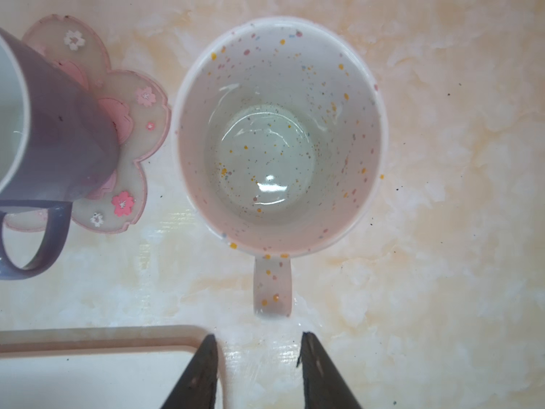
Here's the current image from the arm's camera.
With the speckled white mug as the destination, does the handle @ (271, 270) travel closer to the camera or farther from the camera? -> farther
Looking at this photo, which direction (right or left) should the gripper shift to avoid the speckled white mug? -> left
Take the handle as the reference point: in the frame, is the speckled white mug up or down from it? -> up
